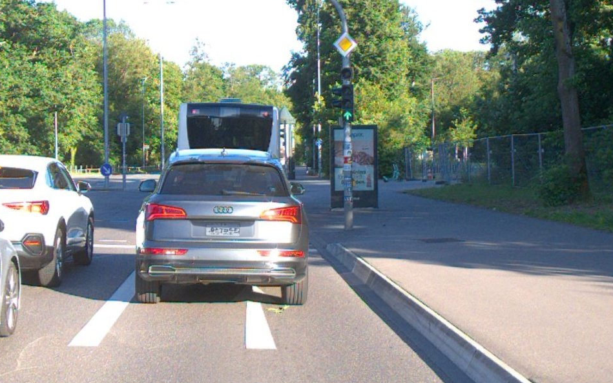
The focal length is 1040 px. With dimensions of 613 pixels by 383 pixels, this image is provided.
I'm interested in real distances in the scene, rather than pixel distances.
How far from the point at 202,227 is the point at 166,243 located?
393mm

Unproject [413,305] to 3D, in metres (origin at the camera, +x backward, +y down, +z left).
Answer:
(-10.74, 1.11, -1.08)

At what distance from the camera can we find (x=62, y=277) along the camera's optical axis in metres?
12.7

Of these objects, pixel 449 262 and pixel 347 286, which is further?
pixel 449 262

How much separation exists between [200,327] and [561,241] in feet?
29.3

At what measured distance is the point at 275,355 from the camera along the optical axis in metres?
8.33

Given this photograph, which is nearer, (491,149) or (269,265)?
(269,265)

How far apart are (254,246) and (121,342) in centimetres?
201

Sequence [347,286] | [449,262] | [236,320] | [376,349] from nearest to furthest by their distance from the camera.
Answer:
1. [376,349]
2. [236,320]
3. [347,286]
4. [449,262]

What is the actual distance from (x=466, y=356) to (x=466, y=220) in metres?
15.9

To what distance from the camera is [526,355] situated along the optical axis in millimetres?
7488

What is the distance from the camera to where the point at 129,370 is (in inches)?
299

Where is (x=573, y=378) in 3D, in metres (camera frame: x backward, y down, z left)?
(-6.70, 1.12, -1.68)

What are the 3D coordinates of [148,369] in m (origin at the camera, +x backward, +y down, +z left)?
(-7.74, 1.26, 1.17)

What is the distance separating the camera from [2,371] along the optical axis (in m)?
7.50

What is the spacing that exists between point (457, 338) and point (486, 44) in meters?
32.4

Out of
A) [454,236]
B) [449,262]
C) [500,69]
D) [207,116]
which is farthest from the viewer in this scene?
[500,69]

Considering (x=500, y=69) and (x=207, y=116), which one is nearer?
(x=207, y=116)

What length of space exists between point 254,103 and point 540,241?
971 centimetres

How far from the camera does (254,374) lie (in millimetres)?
7638

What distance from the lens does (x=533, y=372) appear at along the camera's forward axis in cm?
706

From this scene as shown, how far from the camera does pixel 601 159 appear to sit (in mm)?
30626

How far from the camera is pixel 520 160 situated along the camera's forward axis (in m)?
40.8
